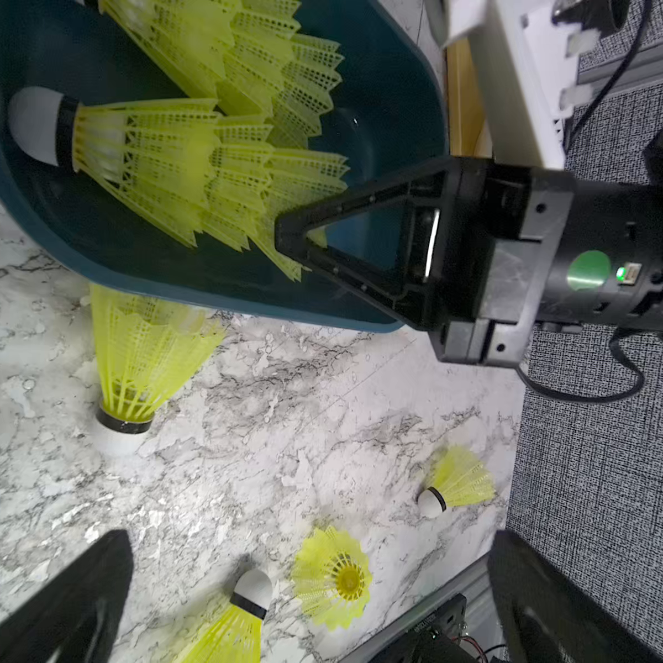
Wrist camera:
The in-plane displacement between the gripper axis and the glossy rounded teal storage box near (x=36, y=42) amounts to 11.2 centimeters to the left and 12.2 centimeters up.
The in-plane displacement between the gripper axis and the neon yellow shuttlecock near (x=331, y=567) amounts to 2.4 centimeters to the right and 21.3 centimeters down.
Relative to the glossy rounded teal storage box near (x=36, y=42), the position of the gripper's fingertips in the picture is lower.
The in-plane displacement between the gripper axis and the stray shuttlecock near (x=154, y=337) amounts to 6.2 centimeters to the left and 1.8 centimeters up.
